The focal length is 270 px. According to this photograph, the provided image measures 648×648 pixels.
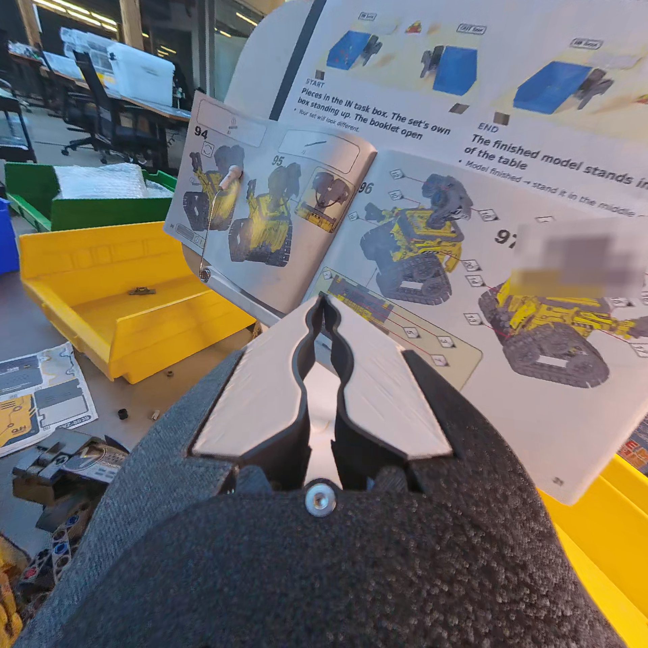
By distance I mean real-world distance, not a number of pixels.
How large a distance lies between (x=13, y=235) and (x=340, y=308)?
0.548 metres

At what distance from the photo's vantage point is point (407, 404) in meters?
0.076

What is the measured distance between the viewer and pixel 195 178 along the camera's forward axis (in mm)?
250

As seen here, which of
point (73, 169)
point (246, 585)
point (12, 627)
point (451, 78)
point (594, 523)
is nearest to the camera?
point (246, 585)

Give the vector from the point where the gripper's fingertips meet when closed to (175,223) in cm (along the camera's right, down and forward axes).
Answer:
(-14.5, -8.3, 11.3)

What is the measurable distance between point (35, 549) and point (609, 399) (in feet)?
1.190

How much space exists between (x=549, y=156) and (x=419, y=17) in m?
0.125

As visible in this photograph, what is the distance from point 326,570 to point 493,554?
0.028 meters

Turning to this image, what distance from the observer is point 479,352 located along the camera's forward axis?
0.142 meters

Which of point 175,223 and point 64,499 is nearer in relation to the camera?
point 64,499

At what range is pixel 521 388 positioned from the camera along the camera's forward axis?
13.6 cm

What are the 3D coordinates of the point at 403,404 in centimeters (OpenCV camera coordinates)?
(2.2, 2.2, 7.6)

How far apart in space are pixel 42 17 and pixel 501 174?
7436 mm

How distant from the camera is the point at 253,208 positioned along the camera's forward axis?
0.695 ft

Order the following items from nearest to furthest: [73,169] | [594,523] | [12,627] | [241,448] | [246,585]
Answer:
[246,585]
[241,448]
[12,627]
[594,523]
[73,169]

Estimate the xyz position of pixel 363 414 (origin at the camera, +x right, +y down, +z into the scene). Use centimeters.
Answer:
(1.0, 2.4, 7.3)

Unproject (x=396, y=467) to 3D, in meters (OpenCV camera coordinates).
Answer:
(0.016, 0.032, 0.060)

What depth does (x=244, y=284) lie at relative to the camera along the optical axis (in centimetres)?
20.4

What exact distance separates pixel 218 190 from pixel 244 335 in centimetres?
22.7

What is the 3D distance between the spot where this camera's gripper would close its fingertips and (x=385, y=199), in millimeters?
75

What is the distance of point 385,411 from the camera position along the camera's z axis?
2.90 inches

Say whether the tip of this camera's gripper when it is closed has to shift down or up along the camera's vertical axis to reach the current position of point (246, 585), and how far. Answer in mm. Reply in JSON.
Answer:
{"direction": "down", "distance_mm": 54}

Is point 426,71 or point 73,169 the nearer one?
point 426,71

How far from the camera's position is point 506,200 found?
14.2 cm

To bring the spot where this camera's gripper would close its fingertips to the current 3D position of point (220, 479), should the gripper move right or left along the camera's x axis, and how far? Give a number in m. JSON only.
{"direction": "left", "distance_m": 0.022}

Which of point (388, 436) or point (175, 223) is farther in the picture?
point (175, 223)

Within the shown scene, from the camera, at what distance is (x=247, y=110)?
9.00 inches
